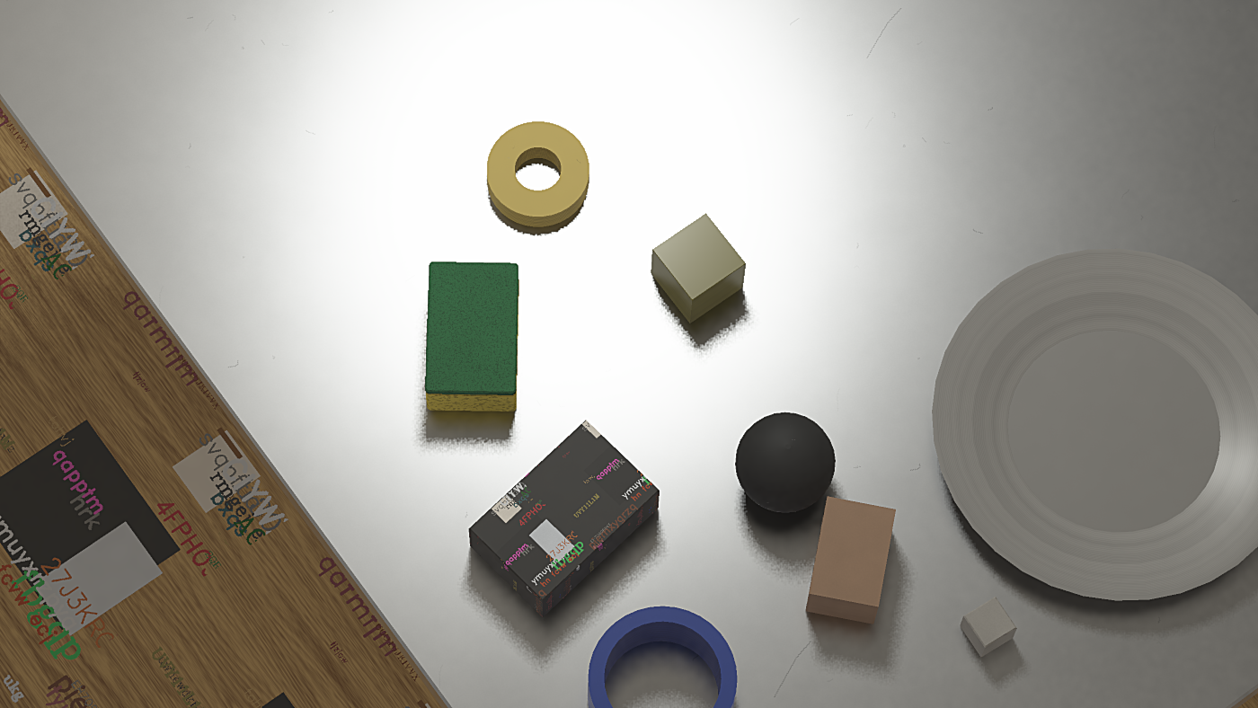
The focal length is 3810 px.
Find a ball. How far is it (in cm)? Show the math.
Position in the image: (784, 462)
Endpoints: (757, 421), (812, 503)
Span in the image = √((812 - 757)² + (503 - 421)²) = 99 px
Physical span ≈ 6.5 cm
Distance from the camera = focal length × physical span / span in the image = 3810 × 6.5 / 99 = 250.2 cm
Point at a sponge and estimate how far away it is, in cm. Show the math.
Position in the image: (472, 336)
Endpoints: (470, 410), (473, 262)
Span in the image = √((473 - 470)² + (410 - 262)²) = 148 px
Physical span ≈ 10.0 cm
Distance from the camera = focal length × physical span / span in the image = 3810 × 10.0 / 148 = 257.4 cm
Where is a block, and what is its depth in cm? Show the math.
Position in the image: (850, 560)
Endpoints: (840, 617), (861, 503)
Span in the image = √((861 - 840)² + (617 - 503)²) = 116 px
Physical span ≈ 7.7 cm
Distance from the camera = focal length × physical span / span in the image = 3810 × 7.7 / 116 = 252.9 cm
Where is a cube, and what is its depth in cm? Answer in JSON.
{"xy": [987, 626], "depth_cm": 250.5}
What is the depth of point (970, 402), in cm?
257.1
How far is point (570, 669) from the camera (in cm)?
251.7
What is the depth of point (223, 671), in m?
3.213
